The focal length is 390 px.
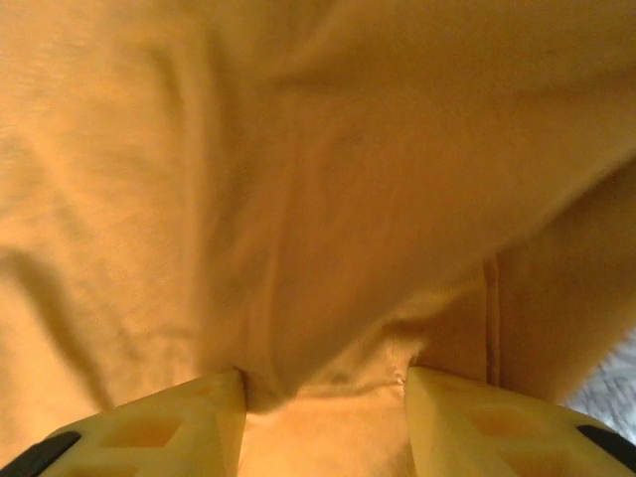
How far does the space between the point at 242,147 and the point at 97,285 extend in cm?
6.2

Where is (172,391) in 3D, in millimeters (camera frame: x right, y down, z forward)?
(-30, 31, 79)

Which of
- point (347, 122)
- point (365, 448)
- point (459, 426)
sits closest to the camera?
point (459, 426)

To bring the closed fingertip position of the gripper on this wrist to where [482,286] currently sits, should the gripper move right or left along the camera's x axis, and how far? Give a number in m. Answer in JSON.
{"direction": "right", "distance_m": 0.034}

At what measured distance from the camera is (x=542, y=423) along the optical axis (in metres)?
0.064

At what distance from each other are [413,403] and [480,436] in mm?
25

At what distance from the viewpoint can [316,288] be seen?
0.301 ft

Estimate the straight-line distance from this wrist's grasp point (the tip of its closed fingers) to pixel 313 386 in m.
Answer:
0.008

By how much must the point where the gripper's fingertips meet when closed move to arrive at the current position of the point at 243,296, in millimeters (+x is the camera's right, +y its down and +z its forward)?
(-21, -21, 5)

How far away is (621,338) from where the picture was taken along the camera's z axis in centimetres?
7.8

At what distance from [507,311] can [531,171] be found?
0.031m

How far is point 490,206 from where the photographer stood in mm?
77

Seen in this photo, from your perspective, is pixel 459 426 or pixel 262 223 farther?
pixel 262 223

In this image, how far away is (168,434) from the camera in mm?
70

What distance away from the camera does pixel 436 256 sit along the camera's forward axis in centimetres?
8.2

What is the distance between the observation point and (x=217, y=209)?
0.313ft

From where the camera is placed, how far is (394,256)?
0.084 metres

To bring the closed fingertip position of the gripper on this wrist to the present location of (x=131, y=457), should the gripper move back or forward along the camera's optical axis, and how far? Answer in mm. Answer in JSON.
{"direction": "back", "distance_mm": 35}

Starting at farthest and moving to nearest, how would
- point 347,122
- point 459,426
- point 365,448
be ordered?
point 365,448 > point 347,122 > point 459,426

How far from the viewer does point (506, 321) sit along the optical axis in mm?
85

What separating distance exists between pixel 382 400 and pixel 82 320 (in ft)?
0.297

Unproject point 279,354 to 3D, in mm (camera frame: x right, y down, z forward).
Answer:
(-10, 29, 95)

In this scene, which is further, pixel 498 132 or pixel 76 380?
pixel 76 380

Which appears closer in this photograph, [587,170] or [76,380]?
[587,170]

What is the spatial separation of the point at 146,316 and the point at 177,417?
0.048 meters

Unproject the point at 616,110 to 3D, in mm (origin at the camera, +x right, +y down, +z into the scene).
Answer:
(53, -23, 69)

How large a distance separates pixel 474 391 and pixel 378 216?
1.60 inches
